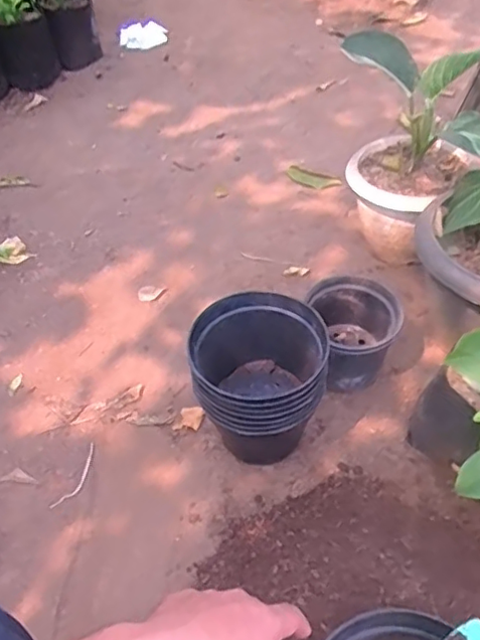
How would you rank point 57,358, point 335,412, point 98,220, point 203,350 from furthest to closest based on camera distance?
point 98,220 > point 57,358 > point 335,412 > point 203,350

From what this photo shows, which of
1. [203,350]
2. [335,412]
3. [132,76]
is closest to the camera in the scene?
[203,350]

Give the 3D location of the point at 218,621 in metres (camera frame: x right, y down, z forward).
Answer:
(-0.011, 0.162, 0.318)

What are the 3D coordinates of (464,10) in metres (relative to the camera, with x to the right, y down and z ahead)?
(0.648, -0.894, 1.724)

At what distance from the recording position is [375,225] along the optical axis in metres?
1.01

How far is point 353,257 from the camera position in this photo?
1.09 m

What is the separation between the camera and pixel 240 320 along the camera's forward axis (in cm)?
80.4

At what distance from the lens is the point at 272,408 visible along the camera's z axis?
71.1 cm

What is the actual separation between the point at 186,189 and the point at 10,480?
2.238ft

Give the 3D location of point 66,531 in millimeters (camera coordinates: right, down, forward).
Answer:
(-227, 278, 775)

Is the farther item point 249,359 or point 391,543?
point 249,359

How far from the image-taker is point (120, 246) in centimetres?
113.3

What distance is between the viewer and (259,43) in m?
1.64

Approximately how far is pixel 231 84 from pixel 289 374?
0.92 metres

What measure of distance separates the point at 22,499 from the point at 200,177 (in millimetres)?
752

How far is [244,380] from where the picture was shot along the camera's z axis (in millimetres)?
830

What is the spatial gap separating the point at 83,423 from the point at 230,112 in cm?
84.7

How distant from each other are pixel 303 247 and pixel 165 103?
548mm

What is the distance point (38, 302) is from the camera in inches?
40.59

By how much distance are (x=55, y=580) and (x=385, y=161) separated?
821mm

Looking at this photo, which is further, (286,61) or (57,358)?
(286,61)

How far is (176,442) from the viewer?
85.9cm
